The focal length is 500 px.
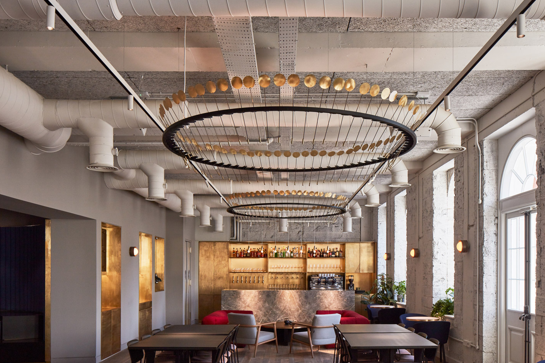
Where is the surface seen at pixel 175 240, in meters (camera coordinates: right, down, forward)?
(-2.89, 1.75, 14.98)

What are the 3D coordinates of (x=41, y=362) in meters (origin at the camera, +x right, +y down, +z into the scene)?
(-4.15, 3.26, 9.05)

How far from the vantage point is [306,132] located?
25.5 feet

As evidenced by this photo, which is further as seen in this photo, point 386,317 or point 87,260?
point 386,317

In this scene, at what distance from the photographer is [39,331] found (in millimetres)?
9681

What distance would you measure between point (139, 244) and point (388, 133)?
753 cm

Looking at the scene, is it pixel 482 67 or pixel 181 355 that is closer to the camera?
pixel 482 67

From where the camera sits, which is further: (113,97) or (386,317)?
(386,317)

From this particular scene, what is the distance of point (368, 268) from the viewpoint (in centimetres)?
1574

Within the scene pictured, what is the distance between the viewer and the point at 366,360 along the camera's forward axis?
641 cm

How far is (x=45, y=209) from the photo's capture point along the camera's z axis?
24.8 ft

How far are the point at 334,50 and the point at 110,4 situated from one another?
88.6 inches

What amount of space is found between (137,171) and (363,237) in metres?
8.80

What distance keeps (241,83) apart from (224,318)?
918cm

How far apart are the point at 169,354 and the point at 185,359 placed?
656 mm

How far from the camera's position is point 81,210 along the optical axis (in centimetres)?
855

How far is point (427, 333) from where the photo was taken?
8196mm

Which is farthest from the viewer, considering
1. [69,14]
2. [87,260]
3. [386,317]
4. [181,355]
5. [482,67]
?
[386,317]

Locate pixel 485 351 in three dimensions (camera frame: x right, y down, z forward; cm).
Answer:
(321, 256, 738)

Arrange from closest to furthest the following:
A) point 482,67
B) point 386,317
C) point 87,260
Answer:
point 482,67 < point 87,260 < point 386,317

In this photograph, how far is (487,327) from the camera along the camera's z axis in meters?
7.40

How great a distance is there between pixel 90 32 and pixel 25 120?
4.28ft

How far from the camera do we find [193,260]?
16.3m
